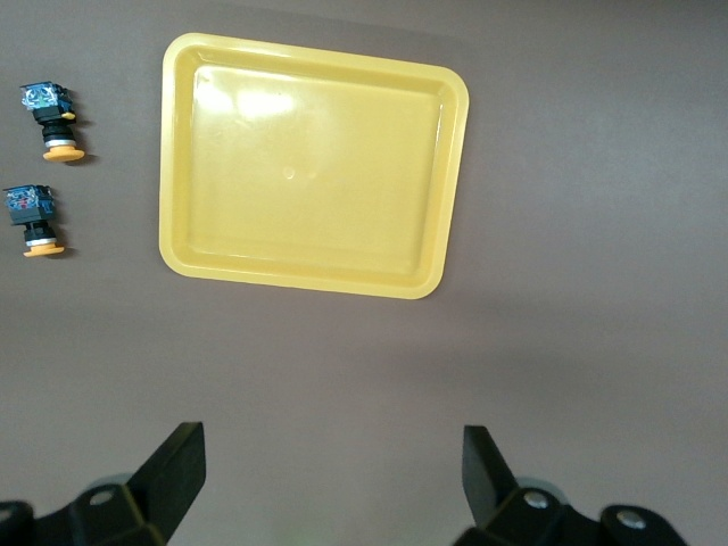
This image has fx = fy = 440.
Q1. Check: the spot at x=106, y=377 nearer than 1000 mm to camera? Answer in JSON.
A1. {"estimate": true}

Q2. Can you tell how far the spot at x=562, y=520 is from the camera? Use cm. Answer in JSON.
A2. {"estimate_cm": 10.0}

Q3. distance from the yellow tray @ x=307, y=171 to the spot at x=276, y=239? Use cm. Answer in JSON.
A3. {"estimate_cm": 9.0}

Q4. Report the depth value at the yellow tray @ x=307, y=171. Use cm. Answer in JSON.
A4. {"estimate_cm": 52.2}

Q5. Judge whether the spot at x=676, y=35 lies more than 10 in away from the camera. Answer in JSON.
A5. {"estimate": true}

